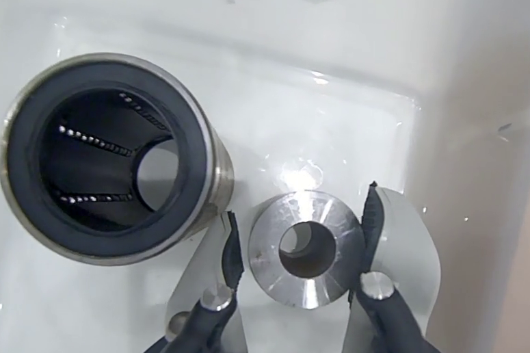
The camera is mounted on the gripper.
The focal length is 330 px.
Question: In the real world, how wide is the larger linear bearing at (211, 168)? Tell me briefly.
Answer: Best guess: 51 mm.

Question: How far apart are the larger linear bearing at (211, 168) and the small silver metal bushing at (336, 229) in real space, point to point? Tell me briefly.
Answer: ~42 mm

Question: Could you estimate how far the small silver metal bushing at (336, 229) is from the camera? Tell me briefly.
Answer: 103 mm.

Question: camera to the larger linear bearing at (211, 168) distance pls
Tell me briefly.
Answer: About 84 mm from the camera.

